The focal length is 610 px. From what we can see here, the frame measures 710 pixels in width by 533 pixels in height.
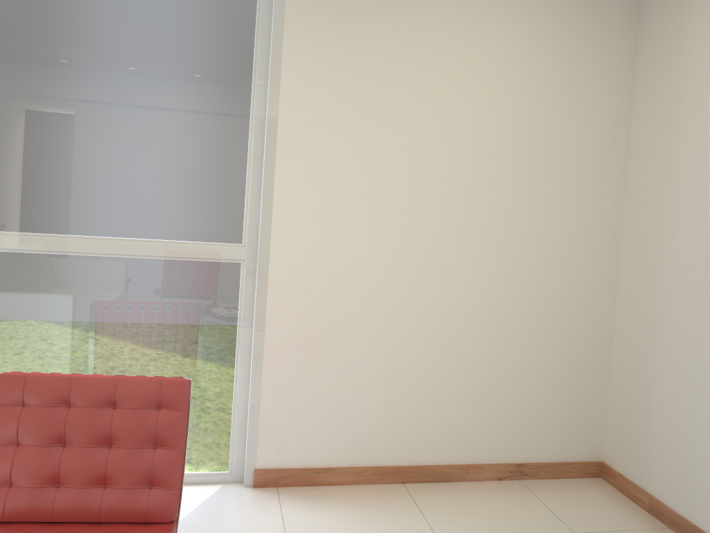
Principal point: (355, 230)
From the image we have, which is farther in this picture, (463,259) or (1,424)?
(463,259)

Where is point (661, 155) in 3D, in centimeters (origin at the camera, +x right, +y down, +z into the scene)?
(166, -40, 334)

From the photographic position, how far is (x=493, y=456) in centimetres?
353

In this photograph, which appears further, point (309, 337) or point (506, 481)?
point (506, 481)

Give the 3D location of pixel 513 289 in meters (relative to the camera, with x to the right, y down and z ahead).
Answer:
(0.90, 0.34, 3.50)

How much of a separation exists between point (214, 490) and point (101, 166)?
5.76 feet

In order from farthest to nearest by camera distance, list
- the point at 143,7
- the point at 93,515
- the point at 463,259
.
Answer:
the point at 463,259
the point at 143,7
the point at 93,515

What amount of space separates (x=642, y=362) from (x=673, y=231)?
2.46 feet

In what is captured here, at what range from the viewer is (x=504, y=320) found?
3.50 m

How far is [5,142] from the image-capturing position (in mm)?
2980

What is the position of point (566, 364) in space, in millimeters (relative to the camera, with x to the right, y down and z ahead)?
(1242, 788, 3598)

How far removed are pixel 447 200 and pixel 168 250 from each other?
4.97ft

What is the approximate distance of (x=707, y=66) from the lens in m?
3.05

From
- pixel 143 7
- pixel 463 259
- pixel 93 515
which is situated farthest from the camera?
pixel 463 259

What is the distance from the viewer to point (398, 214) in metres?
3.34

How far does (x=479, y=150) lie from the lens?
342 cm

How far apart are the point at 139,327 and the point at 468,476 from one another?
1.99 metres

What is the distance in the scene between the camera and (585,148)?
3.56 meters

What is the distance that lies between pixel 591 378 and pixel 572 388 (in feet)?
0.44

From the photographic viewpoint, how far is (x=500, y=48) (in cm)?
342

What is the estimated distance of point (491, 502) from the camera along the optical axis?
3252mm

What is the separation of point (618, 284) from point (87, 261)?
9.70 ft

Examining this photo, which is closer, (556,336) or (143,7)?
(143,7)
